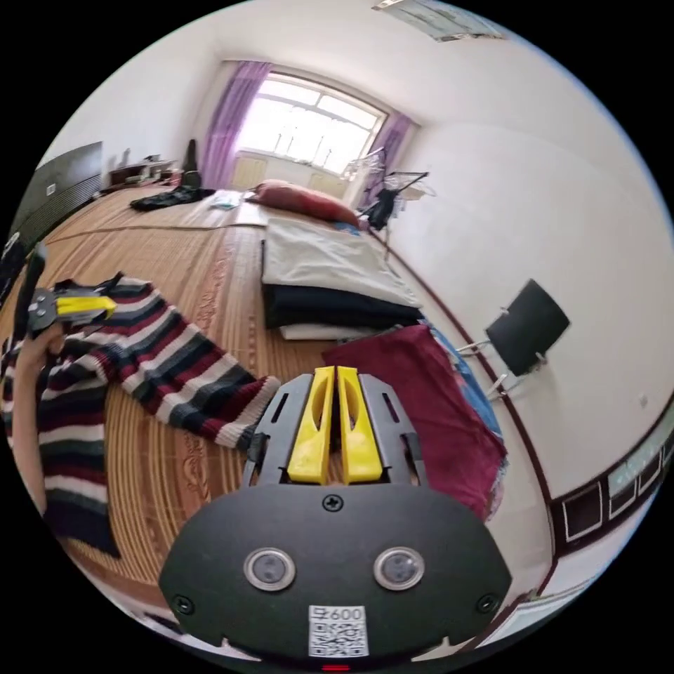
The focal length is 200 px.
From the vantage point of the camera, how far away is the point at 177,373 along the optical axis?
282 mm

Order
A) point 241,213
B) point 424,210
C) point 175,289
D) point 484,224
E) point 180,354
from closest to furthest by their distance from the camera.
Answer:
point 180,354 → point 175,289 → point 241,213 → point 484,224 → point 424,210

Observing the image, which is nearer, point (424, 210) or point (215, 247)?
point (215, 247)

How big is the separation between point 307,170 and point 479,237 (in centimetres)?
342.0

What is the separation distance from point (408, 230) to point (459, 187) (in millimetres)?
1246

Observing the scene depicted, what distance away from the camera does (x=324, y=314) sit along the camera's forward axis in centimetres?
45.2

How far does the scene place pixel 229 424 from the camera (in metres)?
0.263

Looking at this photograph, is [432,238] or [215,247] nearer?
[215,247]

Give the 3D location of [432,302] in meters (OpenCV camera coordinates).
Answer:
(1.522, -0.667, 2.910)

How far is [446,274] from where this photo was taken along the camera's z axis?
8.867 ft

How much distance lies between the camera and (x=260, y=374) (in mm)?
349

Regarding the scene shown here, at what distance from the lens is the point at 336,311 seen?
459 millimetres

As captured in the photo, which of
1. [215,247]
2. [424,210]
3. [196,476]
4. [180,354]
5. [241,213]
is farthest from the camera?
[424,210]

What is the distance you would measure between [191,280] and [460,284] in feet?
10.264

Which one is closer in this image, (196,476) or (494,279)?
(196,476)

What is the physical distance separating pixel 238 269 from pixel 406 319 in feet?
1.757

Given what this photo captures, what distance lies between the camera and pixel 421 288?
122.24 inches

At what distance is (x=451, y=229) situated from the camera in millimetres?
2471

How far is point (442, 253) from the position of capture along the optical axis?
8.833 ft

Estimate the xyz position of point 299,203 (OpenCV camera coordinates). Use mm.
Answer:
(-253, -921, 1090)

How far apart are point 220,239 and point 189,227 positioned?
0.806 feet

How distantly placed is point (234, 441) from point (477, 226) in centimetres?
336.3

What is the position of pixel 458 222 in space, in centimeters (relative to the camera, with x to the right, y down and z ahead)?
(183.9, -184.6, 232.8)
